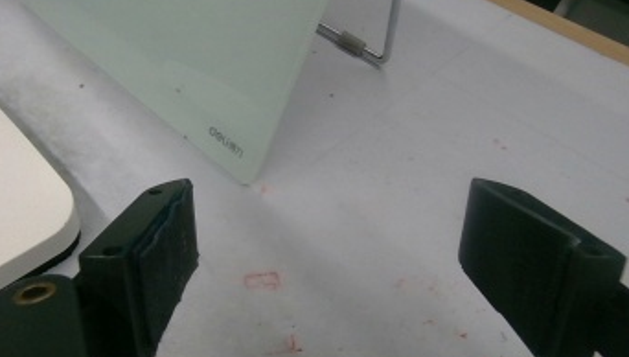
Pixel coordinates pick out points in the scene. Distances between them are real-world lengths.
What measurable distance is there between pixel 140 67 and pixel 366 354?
0.17 meters

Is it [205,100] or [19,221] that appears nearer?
[19,221]

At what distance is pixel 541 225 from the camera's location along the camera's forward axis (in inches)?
3.01

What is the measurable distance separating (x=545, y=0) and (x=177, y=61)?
4.889ft

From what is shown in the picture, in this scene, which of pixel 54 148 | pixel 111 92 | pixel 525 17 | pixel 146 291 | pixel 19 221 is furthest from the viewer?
pixel 525 17

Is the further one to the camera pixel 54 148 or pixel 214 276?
pixel 54 148

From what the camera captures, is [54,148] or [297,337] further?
[54,148]

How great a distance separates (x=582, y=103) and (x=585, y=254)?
26.2cm

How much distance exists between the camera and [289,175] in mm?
194

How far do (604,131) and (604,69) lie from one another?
88 mm

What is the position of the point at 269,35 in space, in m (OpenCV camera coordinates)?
(-0.018, -0.056, 0.158)

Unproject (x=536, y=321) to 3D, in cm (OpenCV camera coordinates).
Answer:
(4.2, 2.7, 7.6)

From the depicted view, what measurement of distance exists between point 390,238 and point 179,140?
0.11m

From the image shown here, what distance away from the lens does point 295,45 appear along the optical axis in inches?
6.01

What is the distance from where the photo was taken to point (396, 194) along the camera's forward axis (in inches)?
7.79

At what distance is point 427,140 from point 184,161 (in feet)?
0.43

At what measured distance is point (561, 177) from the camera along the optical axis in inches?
9.03

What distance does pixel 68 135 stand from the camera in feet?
0.61

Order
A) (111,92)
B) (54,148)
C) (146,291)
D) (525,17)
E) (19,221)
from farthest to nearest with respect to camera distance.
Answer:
(525,17) > (111,92) > (54,148) > (19,221) > (146,291)

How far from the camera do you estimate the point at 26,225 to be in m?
0.13

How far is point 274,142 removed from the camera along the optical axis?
0.21m

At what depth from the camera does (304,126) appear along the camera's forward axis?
8.63 inches

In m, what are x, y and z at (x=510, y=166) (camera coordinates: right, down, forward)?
(0.108, -0.006, 0.226)
